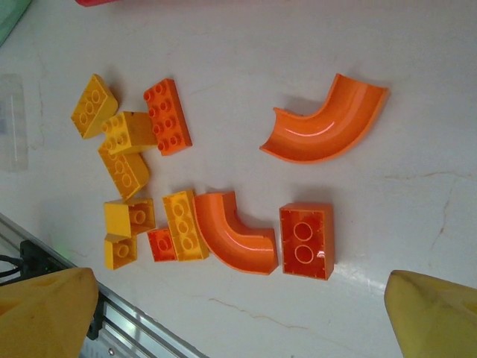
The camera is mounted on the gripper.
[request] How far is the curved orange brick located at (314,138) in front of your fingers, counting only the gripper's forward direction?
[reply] approximately 11.9 cm
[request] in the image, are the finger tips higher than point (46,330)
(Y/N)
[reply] Y
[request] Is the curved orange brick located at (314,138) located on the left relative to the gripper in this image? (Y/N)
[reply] N
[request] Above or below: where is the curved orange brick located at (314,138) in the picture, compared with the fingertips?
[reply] above
